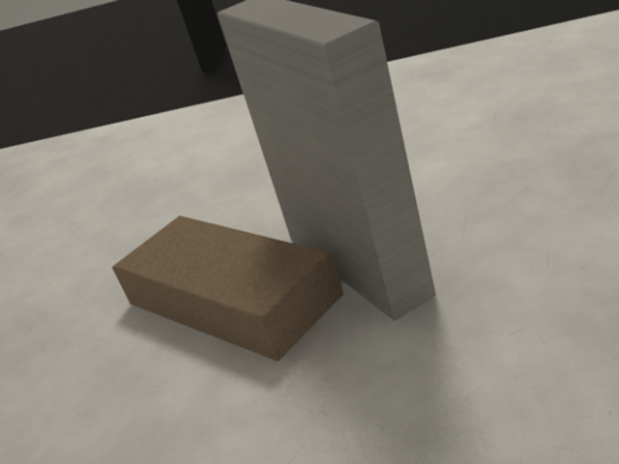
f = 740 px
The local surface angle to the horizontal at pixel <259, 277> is 0 degrees.
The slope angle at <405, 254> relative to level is 90 degrees.
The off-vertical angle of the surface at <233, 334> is 0 degrees.
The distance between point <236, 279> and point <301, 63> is 0.114 m.
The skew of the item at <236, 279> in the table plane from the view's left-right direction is 39 degrees.
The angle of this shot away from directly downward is 59 degrees.
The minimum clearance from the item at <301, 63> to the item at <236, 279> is 0.005 m.
